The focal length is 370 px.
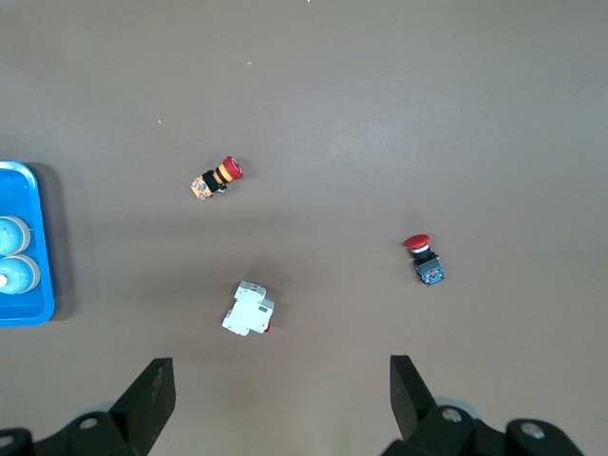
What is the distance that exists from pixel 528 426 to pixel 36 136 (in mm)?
710

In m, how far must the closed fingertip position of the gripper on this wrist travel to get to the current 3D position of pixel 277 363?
0.51

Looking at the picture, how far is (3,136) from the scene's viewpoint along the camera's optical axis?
22.63 inches

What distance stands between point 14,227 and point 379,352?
2.050 feet

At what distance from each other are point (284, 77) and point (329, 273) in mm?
319

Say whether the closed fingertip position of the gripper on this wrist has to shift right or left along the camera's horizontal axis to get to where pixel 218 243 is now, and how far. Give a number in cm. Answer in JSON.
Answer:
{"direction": "left", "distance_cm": 13.3}

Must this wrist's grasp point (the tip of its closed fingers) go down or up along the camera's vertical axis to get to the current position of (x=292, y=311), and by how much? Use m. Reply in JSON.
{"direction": "down", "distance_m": 0.079}

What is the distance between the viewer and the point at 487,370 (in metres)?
0.64

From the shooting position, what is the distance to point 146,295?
61.8 cm

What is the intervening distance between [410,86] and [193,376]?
1.984 feet

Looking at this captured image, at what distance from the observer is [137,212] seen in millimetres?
596

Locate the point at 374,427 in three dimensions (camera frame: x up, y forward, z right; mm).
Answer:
(-359, 661, 124)

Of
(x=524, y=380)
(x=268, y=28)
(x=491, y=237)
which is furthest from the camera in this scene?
(x=524, y=380)

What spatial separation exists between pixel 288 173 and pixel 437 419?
0.51m

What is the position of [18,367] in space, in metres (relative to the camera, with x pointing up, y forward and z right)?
(-0.241, 0.636, -0.502)

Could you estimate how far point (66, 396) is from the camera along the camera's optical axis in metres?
0.65

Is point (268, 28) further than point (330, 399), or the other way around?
point (330, 399)

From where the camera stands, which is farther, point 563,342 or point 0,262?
point 563,342

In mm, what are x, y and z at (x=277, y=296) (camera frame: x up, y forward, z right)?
(-114, 620, -48)

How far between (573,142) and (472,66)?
20.4cm

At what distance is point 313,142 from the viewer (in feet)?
1.91

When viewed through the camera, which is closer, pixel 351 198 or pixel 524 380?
pixel 351 198

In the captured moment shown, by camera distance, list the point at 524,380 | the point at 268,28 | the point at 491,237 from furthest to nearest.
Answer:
the point at 524,380 > the point at 491,237 > the point at 268,28

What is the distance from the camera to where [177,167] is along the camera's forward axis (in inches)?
23.03

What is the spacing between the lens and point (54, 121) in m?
0.57

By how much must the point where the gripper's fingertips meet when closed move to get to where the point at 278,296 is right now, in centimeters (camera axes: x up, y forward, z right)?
(-5.4, 45.7, -3.5)

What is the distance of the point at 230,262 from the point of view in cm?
61.0
